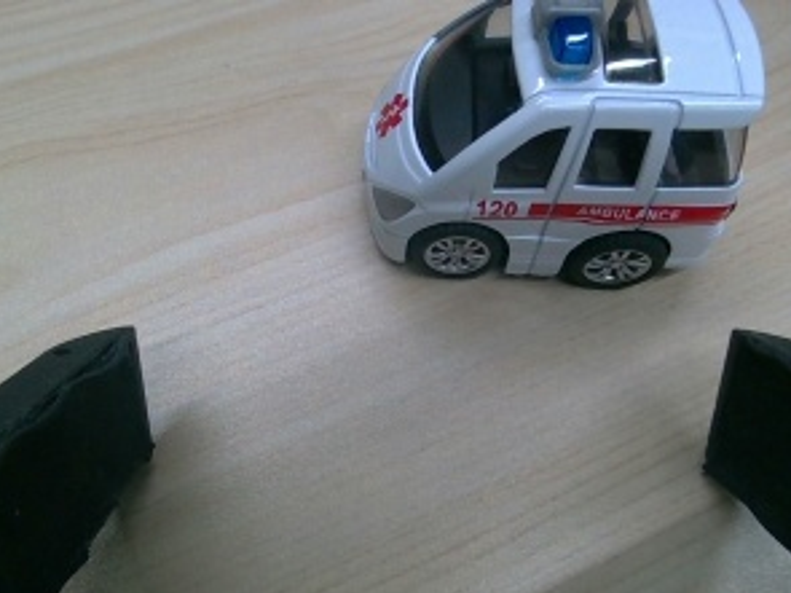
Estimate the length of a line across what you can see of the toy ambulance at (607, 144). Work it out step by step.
True size ≈ 5.9 cm
Endpoints: (366, 144), (744, 144)
Apparent size = 744 - 366 = 378 px
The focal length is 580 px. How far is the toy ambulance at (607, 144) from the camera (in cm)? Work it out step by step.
Depth = focal length * true size / apparent size = 580 * 5.9 / 378 = 9.1 cm
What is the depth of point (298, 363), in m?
0.104
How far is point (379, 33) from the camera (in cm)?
14.2
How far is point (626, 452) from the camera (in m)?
0.097
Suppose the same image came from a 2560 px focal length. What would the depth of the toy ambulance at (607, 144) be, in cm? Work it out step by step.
Depth = focal length * true size / apparent size = 2560 * 5.9 / 378 = 40.0 cm
